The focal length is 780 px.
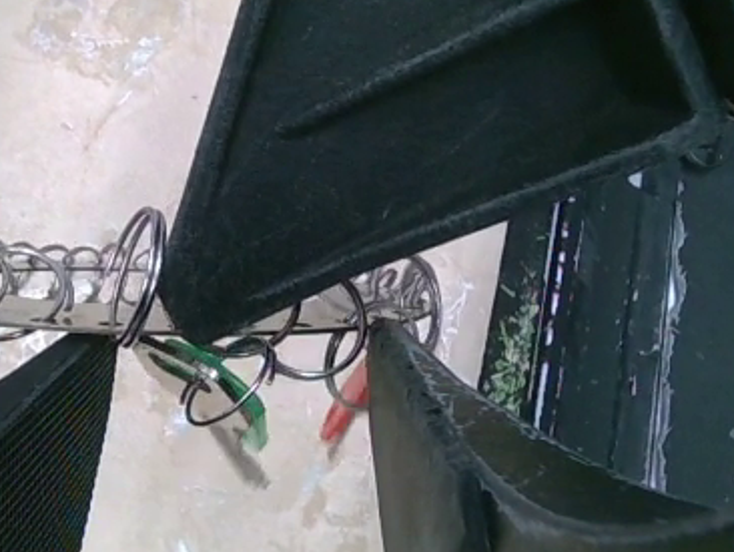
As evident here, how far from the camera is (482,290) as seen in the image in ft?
1.425

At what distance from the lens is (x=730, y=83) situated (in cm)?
9.3

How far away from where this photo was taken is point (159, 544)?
0.369 metres

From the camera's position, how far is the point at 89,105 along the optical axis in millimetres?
420

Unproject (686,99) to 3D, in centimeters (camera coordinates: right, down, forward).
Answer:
(3.8, -2.1, 9.6)

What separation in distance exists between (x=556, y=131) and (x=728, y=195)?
407 millimetres

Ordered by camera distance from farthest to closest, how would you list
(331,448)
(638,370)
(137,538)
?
(638,370)
(331,448)
(137,538)

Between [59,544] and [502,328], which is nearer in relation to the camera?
[59,544]

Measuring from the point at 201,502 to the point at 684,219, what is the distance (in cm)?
30.5

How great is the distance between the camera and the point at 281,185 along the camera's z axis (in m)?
0.111

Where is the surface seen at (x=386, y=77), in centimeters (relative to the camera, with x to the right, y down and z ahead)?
(0.2, -2.6, 10.1)

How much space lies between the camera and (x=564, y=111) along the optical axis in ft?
0.345

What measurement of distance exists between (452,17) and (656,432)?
1.203 ft

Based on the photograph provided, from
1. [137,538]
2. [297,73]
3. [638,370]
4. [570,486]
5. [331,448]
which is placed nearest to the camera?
[570,486]

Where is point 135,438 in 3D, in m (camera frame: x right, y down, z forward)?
(-0.113, 0.079, 0.379)

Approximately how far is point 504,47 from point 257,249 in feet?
0.147

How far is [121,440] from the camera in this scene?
0.377 meters

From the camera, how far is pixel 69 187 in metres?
0.406

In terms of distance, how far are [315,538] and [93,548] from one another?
0.104 metres

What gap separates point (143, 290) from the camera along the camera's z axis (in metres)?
0.125

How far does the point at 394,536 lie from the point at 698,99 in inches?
2.91

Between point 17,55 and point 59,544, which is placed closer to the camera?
point 59,544

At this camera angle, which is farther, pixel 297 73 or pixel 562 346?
pixel 562 346
